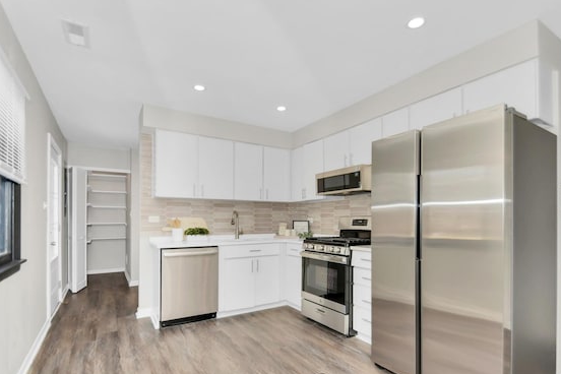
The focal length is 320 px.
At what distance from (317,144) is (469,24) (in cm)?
243

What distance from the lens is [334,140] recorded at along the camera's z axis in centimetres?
413

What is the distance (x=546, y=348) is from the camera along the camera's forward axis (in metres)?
2.07

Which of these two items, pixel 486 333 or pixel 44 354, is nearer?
pixel 486 333

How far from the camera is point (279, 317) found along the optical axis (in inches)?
152

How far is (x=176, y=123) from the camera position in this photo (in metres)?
4.14

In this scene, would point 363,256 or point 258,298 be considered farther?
point 258,298

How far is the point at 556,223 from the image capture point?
226 cm

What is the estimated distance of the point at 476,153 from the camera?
1973 millimetres

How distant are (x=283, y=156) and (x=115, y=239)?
451cm

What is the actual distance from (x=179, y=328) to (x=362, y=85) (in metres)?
3.23

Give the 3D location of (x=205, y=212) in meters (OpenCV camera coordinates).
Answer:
(-1.04, 0.37, 4.57)

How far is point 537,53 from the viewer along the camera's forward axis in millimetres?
2131

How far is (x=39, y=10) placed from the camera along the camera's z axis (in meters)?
2.23

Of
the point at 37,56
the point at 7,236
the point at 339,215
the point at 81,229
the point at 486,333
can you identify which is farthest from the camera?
the point at 81,229

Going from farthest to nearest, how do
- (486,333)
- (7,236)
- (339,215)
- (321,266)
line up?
(339,215) > (321,266) > (7,236) > (486,333)

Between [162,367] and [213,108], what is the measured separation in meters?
2.84

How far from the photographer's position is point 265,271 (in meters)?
4.19

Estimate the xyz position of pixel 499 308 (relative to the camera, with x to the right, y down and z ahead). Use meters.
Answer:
(1.27, 0.71, 1.80)

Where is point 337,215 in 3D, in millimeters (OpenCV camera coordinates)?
(782, 393, 4327)

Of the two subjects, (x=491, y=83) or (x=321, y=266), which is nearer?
(x=491, y=83)

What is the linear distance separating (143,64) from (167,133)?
1.24 meters

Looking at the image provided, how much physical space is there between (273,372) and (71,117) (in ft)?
13.8
